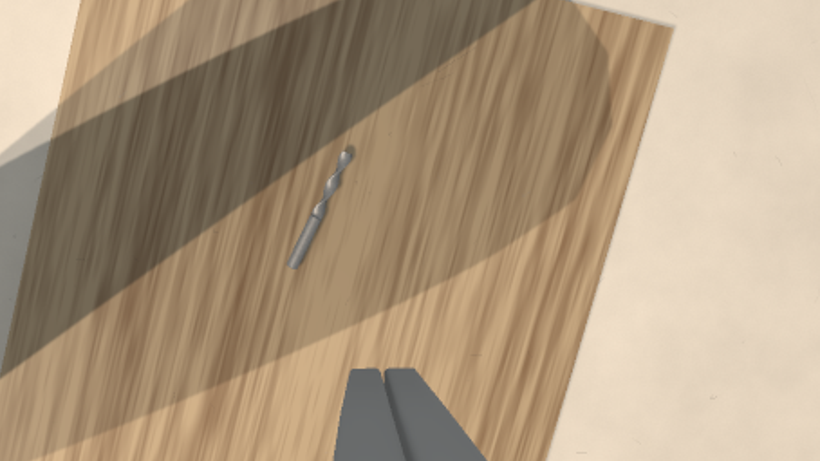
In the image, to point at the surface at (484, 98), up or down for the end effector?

up

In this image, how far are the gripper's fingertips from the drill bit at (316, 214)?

295 millimetres

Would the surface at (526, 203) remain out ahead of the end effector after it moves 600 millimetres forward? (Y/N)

N

